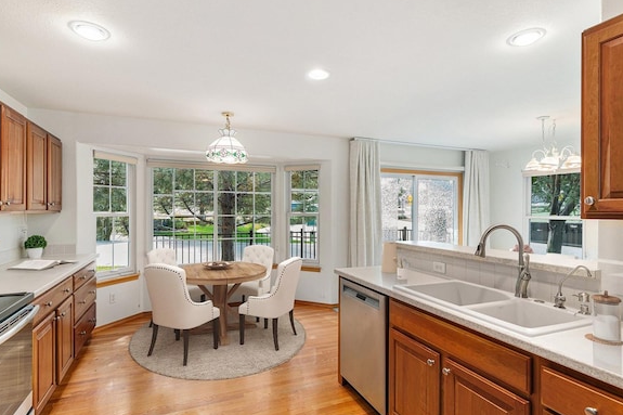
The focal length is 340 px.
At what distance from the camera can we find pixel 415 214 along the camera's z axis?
6.02m

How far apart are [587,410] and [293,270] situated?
2627mm

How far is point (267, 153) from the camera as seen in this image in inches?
184

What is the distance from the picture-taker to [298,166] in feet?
17.1

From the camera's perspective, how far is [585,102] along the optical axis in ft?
4.94

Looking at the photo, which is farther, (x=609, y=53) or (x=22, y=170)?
(x=22, y=170)

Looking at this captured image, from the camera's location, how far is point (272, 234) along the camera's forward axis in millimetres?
5374

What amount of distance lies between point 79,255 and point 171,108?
181cm

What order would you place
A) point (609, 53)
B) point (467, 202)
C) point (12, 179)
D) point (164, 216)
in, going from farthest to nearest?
point (467, 202)
point (164, 216)
point (12, 179)
point (609, 53)

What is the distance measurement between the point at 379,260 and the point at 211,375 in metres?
2.97

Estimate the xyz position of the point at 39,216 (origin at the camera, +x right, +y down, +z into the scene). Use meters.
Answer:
(-2.88, 0.09, 3.57)

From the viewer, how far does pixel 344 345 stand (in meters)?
2.72

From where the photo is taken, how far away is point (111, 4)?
1739 mm

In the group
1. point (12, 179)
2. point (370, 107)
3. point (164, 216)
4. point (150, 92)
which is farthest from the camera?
point (164, 216)

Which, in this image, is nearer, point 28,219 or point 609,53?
point 609,53

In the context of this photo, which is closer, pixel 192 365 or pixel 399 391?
pixel 399 391

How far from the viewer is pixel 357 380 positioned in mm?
2556

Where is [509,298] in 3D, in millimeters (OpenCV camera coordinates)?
(1133, 521, 1987)

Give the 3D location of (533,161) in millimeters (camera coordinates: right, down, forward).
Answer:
(2624, -537, 4116)

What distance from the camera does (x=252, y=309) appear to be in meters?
3.48

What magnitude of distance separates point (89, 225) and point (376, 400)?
3.53 m

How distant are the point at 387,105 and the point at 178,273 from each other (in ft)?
8.59

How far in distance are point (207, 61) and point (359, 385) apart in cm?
259
